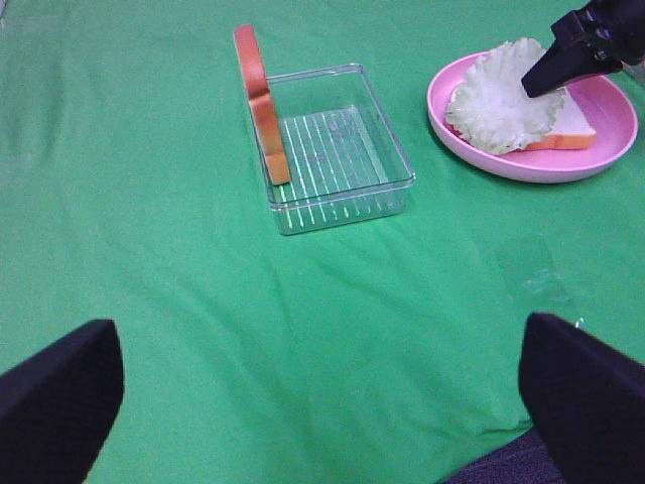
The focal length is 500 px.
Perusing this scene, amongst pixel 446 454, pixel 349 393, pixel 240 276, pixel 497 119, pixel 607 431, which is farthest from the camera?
pixel 497 119

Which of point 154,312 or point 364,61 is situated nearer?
point 154,312

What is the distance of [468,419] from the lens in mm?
350

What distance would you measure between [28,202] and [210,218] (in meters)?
0.186

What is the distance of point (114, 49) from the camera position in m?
0.682

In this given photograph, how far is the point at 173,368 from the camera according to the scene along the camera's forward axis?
15.00 inches

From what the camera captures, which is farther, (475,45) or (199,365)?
(475,45)

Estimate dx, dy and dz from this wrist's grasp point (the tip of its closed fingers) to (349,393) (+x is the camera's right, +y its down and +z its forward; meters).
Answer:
(0.021, 0.095, 0.243)

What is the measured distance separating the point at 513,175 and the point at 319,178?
0.188m

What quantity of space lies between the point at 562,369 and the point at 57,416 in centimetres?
9.9

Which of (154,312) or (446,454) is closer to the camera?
(446,454)

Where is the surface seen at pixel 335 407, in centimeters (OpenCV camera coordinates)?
(1.0, 13.4, 35.7)

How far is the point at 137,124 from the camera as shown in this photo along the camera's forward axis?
0.575 m

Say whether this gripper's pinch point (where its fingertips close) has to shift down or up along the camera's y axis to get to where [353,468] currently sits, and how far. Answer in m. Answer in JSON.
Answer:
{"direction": "down", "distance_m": 0.132}

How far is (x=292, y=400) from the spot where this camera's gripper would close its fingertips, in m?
0.261

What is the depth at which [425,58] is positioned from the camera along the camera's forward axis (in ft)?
2.116

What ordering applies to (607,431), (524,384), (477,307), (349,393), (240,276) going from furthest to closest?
1. (240,276)
2. (477,307)
3. (349,393)
4. (524,384)
5. (607,431)

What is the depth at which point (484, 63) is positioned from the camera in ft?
1.705

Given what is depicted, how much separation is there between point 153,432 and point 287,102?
0.365m

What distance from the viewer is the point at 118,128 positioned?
57.2 cm

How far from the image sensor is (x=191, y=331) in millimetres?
401

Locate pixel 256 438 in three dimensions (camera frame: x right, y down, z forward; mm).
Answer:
(-44, 151, 346)

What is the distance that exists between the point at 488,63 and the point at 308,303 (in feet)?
1.023

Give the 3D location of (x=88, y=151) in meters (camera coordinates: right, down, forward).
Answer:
(-0.254, -0.074, 0.547)

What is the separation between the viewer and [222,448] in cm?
34.3

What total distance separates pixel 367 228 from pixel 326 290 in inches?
3.08

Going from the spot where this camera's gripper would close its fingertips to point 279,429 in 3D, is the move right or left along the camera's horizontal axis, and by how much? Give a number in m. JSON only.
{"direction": "left", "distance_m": 0.029}
